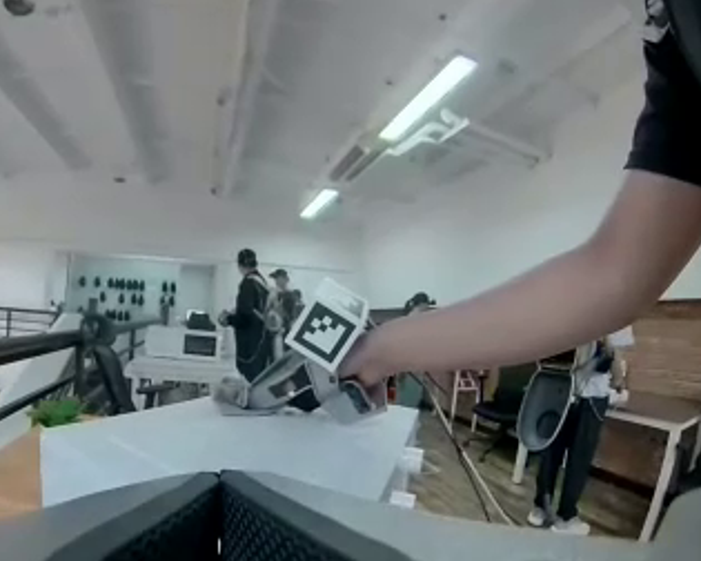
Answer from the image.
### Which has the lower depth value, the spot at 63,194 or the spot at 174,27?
The spot at 174,27

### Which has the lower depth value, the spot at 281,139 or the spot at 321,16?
The spot at 321,16

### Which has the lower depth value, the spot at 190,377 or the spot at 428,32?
The spot at 190,377

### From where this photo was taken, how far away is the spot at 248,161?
Approx. 4.92 meters

